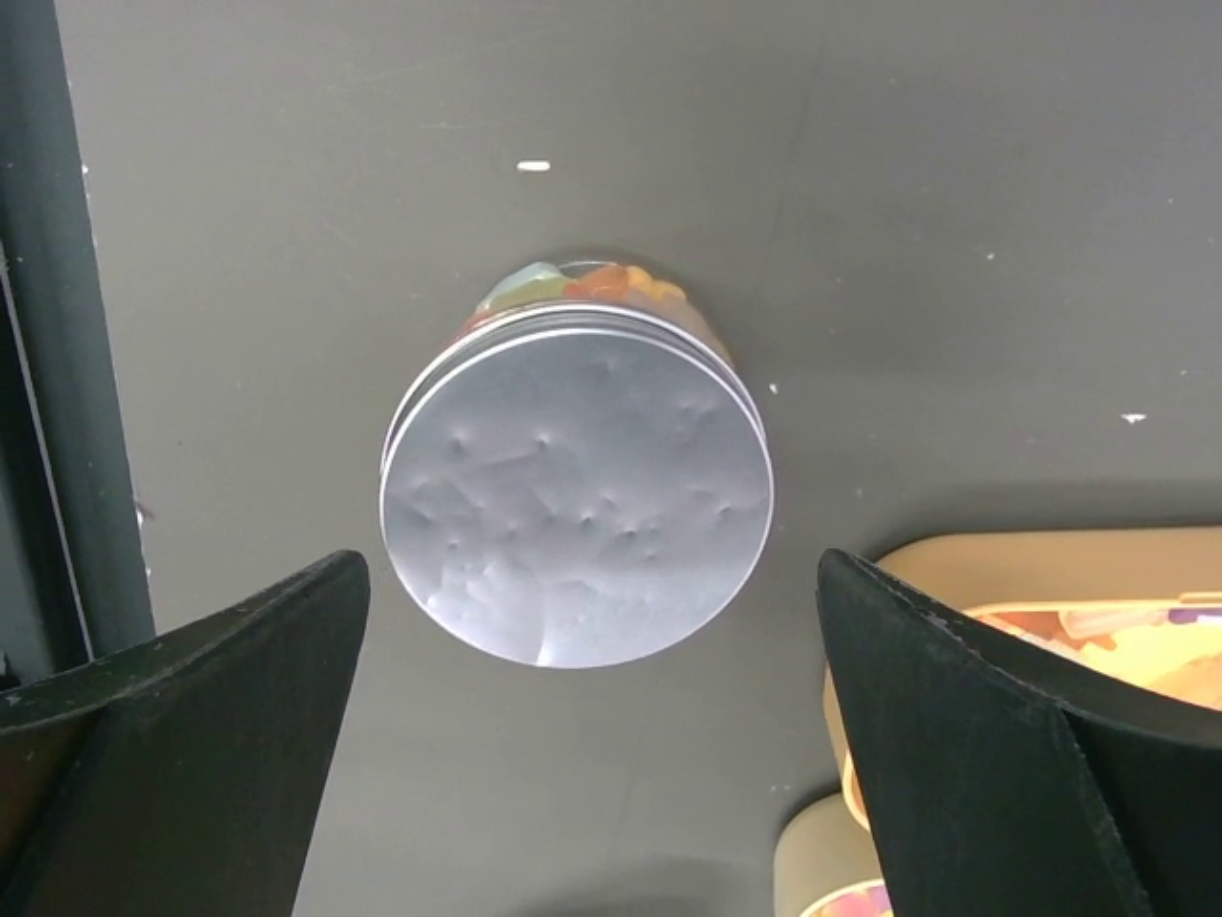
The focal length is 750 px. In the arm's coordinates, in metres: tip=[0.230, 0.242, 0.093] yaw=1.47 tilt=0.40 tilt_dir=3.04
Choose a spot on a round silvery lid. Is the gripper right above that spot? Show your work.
Round silvery lid: pixel (579, 478)
Where the gripper would land: (592, 534)
Error right in the picture ≈ -0.003 m
Error up in the picture ≈ 0.013 m
Picture right, in the arm's axes = (cos(yaw), sin(yaw)) = (cos(1.47), sin(1.47)) = (0.101, 0.995)
Picture up, in the arm's axes = (-sin(yaw), cos(yaw)) = (-0.995, 0.101)
Move = error right × picture right + error up × picture up = -0.003 × (0.101, 0.995) + 0.013 × (-0.995, 0.101) = (-0.013, -0.002) m
New position = tip + move = (0.230, 0.242) + (-0.013, -0.002) = (0.217, 0.240) m
Distance to move = √((-0.013)² + (-0.002)²) = 0.013 m
Lined up (within 0.02 m)? 0.013 < 0.02, so yes
